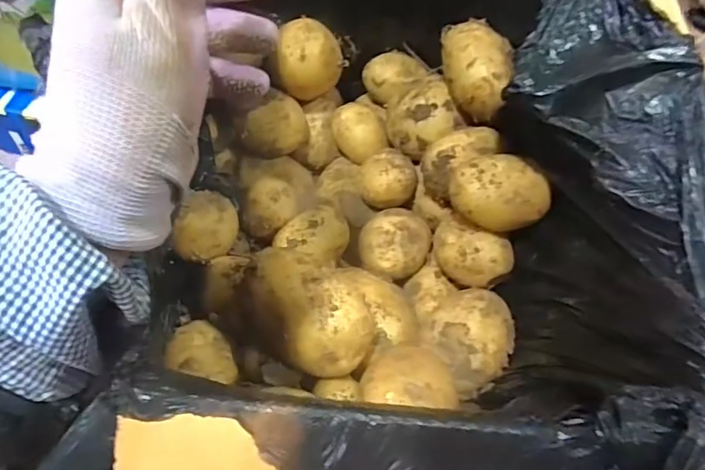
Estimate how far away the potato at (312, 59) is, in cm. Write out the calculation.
Edges: (308, 17), (308, 101)
True size ≈ 9.6 cm
Size in pixels = 101 - 17 = 84 px
Focal length ≈ 500 px
Depth = focal length · true size / size in pixels = 500 · 9.6 / 84 = 57.1 cm
